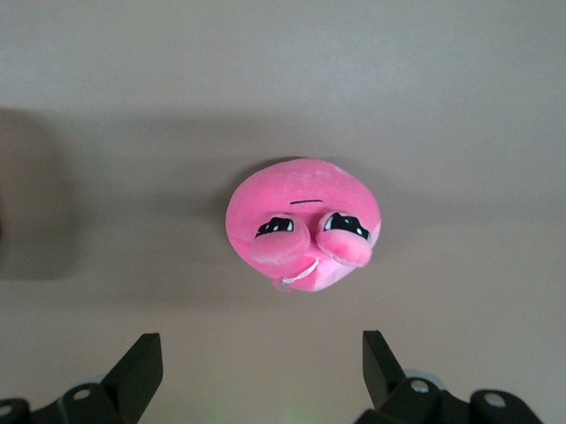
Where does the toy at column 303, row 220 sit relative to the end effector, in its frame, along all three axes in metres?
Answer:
right 0.03, up 0.03, forward 0.18
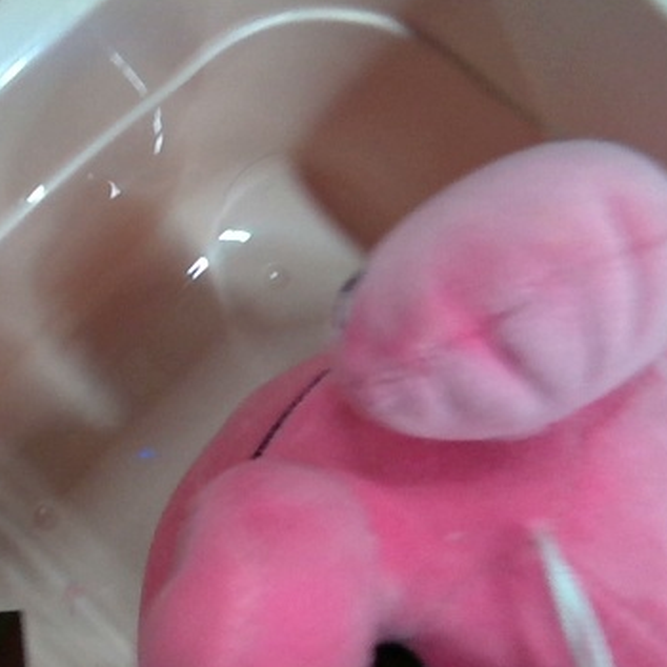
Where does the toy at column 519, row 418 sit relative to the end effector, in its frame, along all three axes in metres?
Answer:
right 0.06, up 0.05, back 0.03
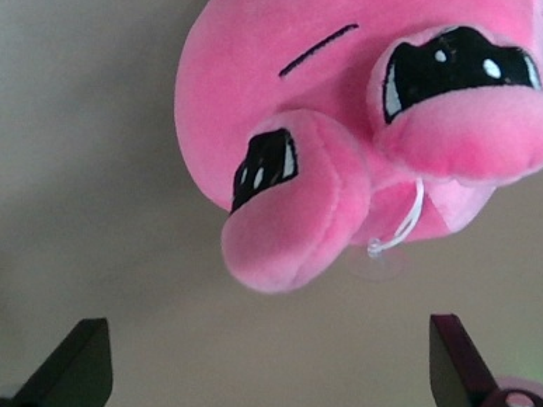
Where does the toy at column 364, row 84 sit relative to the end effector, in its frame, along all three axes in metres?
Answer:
right 0.03, up 0.07, forward 0.02
